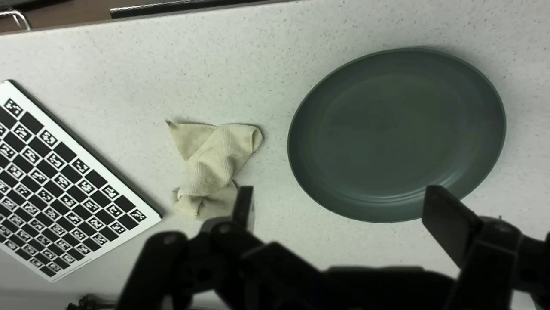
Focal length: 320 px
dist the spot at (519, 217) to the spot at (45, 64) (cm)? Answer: 69.9 cm
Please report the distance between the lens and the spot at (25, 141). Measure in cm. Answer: 49.2 cm
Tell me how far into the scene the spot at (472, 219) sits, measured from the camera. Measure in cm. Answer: 12.6 cm
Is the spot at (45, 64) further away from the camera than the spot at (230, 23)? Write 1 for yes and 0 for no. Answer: 1
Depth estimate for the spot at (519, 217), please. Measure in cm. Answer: 46.3 cm
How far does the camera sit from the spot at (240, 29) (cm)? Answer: 36.4 cm
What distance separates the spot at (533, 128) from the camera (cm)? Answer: 38.4 cm
